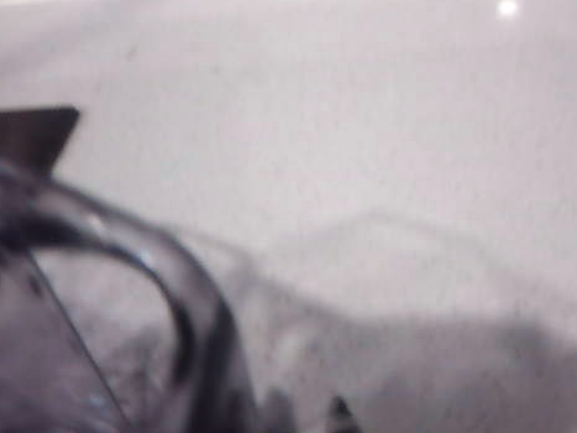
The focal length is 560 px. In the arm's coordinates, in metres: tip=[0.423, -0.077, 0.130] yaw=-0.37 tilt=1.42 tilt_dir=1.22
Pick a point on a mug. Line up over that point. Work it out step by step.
Mug: at (69, 351)
Going straight down, the gripper lands: below the picture
Gap right in the picture ~ -0.067 m
Gap up in the picture ~ 0.040 m
Picture right, in the arm's axes = (cos(yaw), sin(yaw)) = (cos(-0.37), sin(-0.37)) = (0.932, -0.362)
Picture up, in the arm's axes = (-sin(yaw), cos(yaw)) = (0.362, 0.932)
Move = gap right * picture right + gap up * picture up = -0.067 * (0.932, -0.362) + 0.040 * (0.362, 0.932) = (-0.048, 0.062) m
New position = tip + move = (0.423, -0.077) + (-0.048, 0.062) = (0.375, -0.015) m
Distance to move = sqrt((-0.048)**2 + 0.062**2) = 0.078 m
Already lined up (within 0.02 m)? 0.078 >= 0.02, so no
